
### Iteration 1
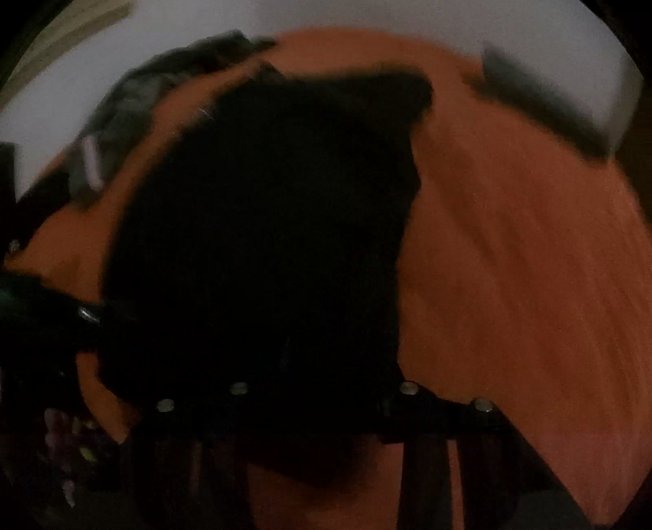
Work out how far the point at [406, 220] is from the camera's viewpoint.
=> Roughly 7.6 inches from the viewpoint.

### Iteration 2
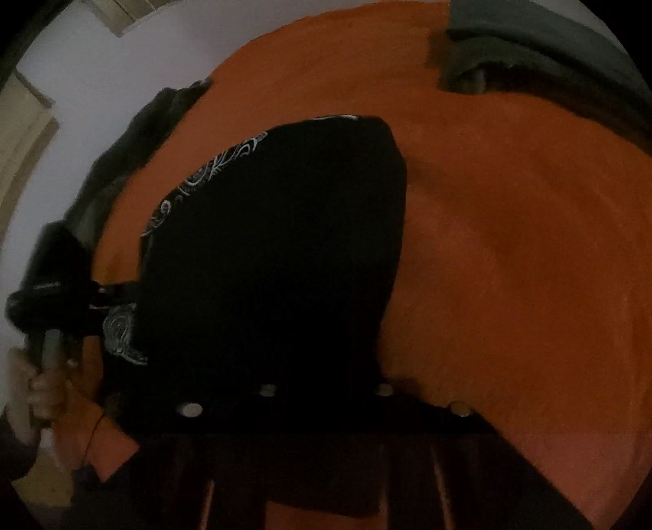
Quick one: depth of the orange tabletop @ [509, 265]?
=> It's about 4.6 inches away.
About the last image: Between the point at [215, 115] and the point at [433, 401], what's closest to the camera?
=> The point at [433, 401] is in front.
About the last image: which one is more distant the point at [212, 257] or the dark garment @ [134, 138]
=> My answer is the dark garment @ [134, 138].

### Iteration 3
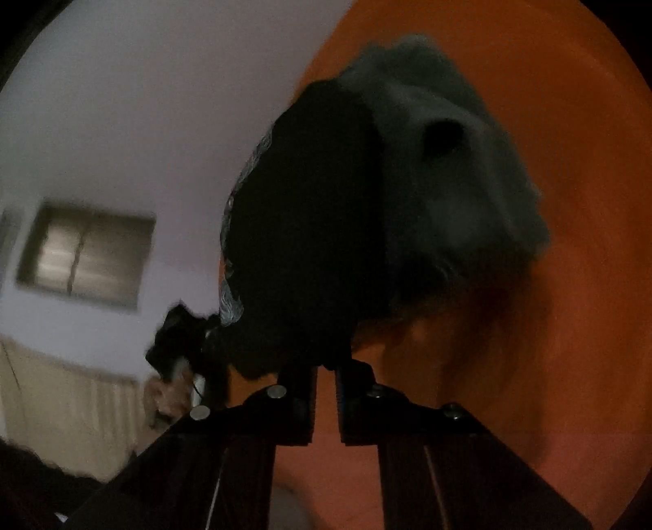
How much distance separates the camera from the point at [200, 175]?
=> 36.3 inches from the camera.
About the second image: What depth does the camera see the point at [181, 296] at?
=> 6.8 inches.
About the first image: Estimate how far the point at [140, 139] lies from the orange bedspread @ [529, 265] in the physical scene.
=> It's about 20.9 inches.
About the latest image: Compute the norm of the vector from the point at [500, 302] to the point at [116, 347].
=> Roughly 54.4 inches.
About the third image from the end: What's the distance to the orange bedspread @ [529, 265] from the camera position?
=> Maybe 6.7 inches.
